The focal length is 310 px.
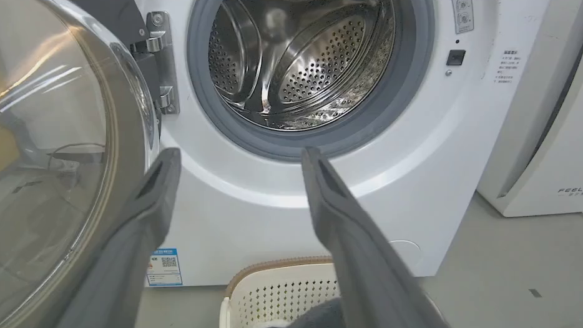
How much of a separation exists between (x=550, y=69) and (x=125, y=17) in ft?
2.801

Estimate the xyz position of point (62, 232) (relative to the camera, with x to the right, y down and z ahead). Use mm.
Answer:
(-216, 66, 263)

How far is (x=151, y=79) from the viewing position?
0.342m

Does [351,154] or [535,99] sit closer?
[351,154]

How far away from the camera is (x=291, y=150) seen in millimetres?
493

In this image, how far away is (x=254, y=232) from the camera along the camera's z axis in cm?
54.8

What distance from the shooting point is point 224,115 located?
1.446 ft

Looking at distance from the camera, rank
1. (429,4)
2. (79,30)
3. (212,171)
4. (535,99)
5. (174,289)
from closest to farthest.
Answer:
1. (79,30)
2. (429,4)
3. (212,171)
4. (174,289)
5. (535,99)

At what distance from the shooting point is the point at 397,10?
42.3cm

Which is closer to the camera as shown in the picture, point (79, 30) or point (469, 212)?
point (79, 30)

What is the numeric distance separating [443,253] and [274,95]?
52.5 cm

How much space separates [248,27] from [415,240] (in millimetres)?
590

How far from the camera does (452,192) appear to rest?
56.4cm

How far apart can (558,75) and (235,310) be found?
82.0cm

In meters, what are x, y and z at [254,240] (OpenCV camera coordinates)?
(-0.070, 0.139, 0.558)

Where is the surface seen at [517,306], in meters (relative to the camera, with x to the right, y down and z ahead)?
(0.455, 0.287, 0.684)

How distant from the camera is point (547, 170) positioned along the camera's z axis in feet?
2.635

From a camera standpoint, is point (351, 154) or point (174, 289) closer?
point (351, 154)

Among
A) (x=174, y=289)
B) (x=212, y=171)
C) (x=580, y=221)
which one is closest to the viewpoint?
(x=212, y=171)

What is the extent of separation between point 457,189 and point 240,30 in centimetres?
57.0

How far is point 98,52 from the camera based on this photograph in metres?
0.191

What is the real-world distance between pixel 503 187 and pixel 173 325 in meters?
0.882

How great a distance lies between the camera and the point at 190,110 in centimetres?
42.9
